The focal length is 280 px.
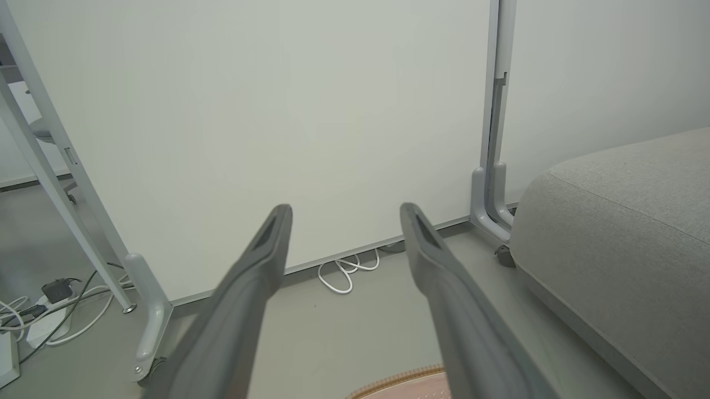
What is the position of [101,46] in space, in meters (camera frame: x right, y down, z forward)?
(-0.465, -0.281, 0.473)

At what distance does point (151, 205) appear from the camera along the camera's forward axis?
0.614 m

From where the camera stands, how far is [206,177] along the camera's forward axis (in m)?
0.621

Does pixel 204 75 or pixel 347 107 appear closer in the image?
pixel 204 75

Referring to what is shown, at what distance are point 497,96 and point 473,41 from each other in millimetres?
169

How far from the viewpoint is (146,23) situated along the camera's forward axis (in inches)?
18.85

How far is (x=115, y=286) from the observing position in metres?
0.792

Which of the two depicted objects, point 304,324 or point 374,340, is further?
point 304,324

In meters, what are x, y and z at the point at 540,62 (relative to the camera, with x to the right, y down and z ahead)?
(0.510, -0.376, 0.727)

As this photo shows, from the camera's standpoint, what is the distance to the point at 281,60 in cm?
56.5

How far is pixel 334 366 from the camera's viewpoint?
597mm

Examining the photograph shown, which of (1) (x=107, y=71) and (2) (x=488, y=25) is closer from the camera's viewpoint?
(1) (x=107, y=71)

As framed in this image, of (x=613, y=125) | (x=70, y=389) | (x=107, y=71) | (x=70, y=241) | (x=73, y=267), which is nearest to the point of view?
(x=107, y=71)

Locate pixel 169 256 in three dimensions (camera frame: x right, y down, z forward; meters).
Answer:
(-0.457, 0.141, 0.675)

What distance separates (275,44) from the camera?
55.0 centimetres

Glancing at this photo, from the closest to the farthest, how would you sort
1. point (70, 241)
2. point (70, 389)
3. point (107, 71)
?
point (107, 71)
point (70, 389)
point (70, 241)

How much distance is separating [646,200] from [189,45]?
821mm

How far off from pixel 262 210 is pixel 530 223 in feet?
1.999

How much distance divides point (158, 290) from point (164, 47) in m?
0.575

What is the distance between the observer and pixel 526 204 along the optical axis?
1.916 ft

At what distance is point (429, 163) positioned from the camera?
0.768 metres

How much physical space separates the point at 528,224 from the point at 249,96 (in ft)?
2.137

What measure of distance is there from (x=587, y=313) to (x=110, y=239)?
0.987 meters
